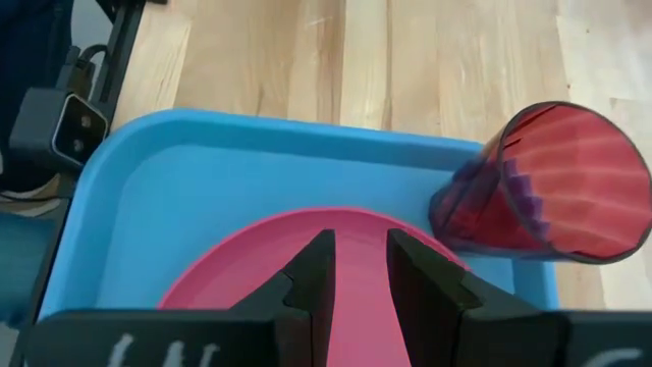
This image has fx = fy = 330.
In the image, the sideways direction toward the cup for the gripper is right.
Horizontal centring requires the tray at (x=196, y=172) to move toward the right.
